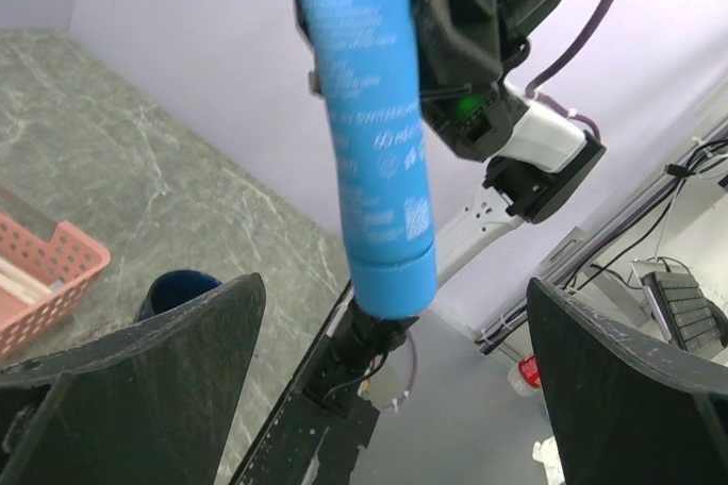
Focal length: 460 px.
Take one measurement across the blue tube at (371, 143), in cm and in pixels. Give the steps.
True size ≈ 2.3 cm
Edge pixels: (334, 148), (423, 138)
Size in the image = √((423 - 334)² + (148 - 138)²) = 90 px
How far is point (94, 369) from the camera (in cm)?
7.3
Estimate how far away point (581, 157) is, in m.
0.496
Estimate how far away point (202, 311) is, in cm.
10.8
